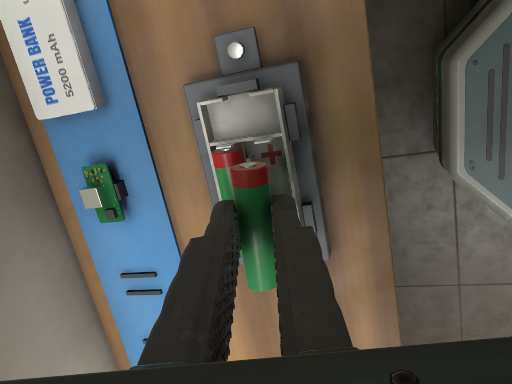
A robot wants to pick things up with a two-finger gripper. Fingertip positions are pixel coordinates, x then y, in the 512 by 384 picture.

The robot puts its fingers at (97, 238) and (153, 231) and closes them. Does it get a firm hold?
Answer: No

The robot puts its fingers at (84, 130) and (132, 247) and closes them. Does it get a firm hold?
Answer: Yes

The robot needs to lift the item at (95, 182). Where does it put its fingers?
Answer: [[84, 129], [128, 247]]

